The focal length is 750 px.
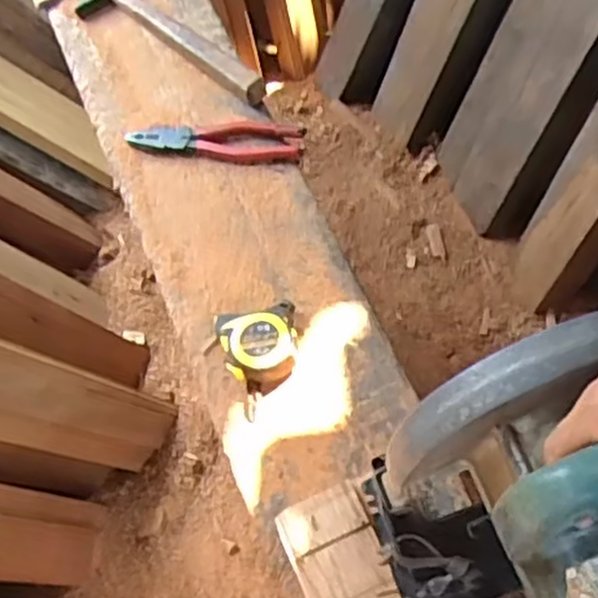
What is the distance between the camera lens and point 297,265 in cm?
74.6

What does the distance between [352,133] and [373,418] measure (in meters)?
0.892

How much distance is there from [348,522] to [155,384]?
0.599m

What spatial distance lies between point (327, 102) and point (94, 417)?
0.795 metres

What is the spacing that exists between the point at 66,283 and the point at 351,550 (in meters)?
0.759

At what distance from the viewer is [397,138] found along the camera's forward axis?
139.4cm

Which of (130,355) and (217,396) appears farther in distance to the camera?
(130,355)

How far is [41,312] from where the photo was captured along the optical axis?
979 mm

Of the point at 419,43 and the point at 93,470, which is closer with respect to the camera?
the point at 93,470

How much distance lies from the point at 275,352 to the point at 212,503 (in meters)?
0.367

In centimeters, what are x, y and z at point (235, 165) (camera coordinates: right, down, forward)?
(-6.6, -13.9, 80.5)

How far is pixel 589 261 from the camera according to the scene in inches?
46.58

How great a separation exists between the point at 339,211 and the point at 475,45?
371mm

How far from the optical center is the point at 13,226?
3.764ft

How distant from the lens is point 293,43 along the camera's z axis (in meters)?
1.463

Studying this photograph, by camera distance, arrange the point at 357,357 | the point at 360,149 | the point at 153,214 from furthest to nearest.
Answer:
1. the point at 360,149
2. the point at 153,214
3. the point at 357,357

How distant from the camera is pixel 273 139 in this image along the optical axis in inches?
31.98

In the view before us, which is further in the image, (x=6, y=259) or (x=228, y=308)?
(x=6, y=259)

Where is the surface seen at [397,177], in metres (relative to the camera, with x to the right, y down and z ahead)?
(0.188, -0.229, 1.431)

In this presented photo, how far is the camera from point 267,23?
4.751 feet

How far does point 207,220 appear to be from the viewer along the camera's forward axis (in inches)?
31.10

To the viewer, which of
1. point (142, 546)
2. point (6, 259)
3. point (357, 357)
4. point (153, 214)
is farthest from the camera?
point (6, 259)

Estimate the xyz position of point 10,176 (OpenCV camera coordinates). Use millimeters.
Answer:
(-439, -186, 1201)
